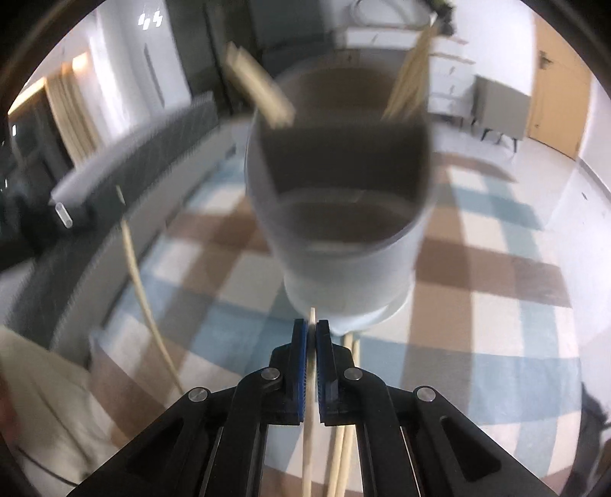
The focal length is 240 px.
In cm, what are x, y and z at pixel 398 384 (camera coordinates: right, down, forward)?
(6.9, 9.4, 16.1)

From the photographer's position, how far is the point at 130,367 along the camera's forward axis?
0.190 meters

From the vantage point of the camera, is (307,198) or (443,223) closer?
(307,198)

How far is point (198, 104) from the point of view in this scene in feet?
2.487

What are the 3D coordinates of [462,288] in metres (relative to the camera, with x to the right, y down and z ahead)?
(0.151, 0.023, 0.201)

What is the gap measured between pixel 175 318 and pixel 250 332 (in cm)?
9.6

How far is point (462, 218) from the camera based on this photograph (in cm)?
25.9

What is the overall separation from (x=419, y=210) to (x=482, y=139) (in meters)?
1.819

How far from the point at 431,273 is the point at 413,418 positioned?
0.184 metres

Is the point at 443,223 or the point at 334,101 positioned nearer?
the point at 334,101

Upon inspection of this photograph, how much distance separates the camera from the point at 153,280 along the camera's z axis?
0.867 ft

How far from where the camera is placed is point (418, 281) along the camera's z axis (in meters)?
0.214

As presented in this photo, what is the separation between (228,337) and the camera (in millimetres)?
206

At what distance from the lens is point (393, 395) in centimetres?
7.0

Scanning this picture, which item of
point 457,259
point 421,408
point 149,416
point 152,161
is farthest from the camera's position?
point 152,161

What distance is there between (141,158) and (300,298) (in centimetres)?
79.5

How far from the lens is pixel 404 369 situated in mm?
167
